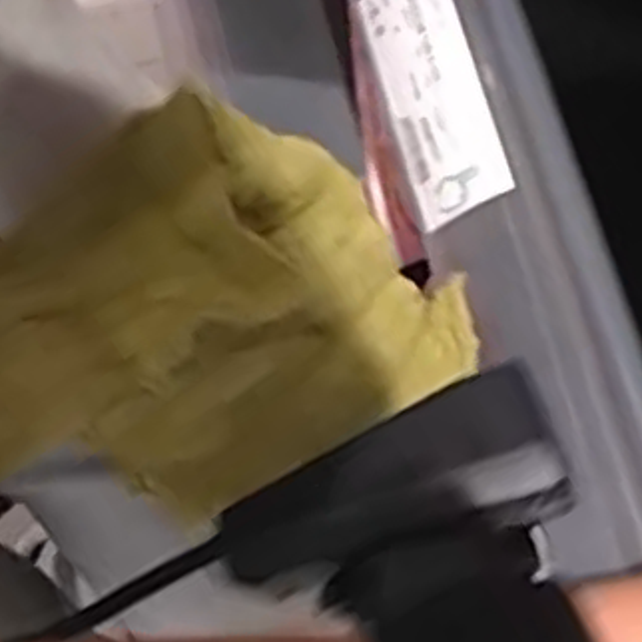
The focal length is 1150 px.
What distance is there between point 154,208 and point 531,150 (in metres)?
0.13

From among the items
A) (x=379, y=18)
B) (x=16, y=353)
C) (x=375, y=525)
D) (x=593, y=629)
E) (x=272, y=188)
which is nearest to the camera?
(x=593, y=629)

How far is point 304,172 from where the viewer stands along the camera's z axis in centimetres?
37.7

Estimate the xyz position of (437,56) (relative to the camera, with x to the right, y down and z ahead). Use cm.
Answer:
(4.0, -9.2, 40.0)

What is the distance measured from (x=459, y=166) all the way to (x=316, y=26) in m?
0.32

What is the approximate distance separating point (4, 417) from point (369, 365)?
11.6 cm

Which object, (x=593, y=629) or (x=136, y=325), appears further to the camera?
(x=136, y=325)

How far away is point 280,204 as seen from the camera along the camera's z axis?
0.37m

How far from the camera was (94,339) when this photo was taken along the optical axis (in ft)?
1.01

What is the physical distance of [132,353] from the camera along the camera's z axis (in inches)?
12.34

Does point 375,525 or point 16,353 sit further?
point 16,353

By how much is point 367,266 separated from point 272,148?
1.96 inches

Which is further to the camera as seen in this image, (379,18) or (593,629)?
(379,18)

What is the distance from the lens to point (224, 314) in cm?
32.6

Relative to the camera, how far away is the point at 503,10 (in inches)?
15.63

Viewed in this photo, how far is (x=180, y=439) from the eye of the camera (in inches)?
12.19

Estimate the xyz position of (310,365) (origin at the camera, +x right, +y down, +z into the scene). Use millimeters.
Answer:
(-4, 13, 336)

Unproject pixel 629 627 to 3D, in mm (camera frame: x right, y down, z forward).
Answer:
(50, 50, 196)

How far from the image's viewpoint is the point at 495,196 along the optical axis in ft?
1.27

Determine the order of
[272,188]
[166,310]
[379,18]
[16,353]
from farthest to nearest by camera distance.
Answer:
[379,18], [272,188], [166,310], [16,353]

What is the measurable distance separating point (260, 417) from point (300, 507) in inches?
3.43

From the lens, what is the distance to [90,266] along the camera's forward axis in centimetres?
31.8

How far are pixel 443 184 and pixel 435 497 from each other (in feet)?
0.62
